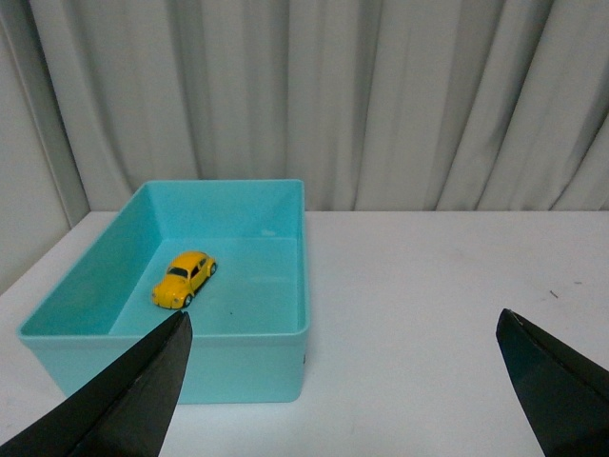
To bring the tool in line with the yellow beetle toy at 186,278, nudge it left.
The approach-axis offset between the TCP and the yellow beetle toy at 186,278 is 0.296 m.
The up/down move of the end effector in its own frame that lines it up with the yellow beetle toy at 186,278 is 0.209 m down.
